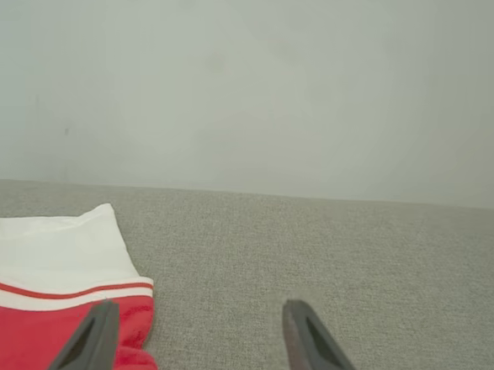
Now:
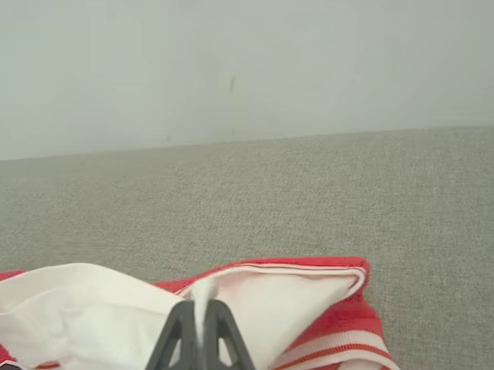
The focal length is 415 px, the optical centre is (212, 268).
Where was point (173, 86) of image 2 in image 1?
[2, 121]
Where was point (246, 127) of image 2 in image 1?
[74, 172]
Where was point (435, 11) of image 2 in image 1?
[236, 101]
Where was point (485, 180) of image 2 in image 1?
[253, 233]
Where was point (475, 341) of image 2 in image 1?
[226, 350]
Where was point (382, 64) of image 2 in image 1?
[196, 135]
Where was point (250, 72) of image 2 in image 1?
[81, 122]
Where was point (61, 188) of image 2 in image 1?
out of view
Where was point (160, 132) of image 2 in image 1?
out of view
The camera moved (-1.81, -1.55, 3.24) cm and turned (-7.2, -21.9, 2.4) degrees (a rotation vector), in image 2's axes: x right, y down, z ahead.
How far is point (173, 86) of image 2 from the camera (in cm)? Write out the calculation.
Same point in image 1: (2, 121)
Lens distortion: small
Corrected for the turn = (2, 121) rotated by (7.2, 21.9, -2.4) degrees = (164, 85)
Shift in x = 164 - 173 = -9 px, too small to triangulate
Depth by eye: about 53.2 cm
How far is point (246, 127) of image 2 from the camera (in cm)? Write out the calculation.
Same point in image 1: (74, 172)
Lens distortion: small
Corrected for the turn = (74, 172) rotated by (7.2, 21.9, -2.4) degrees = (231, 124)
Shift in x = 231 - 246 = -15 px
Pixels from centre = 231 - 212 = 19 px
Depth = (focal length * move right - pixels from centre * move ahead) / shift = (415 * (-1.81) - 19 * 3.24) / (-15) = (-751.15 - 61.56) / (-15) = -812.71 / (-15) = 54.2 cm
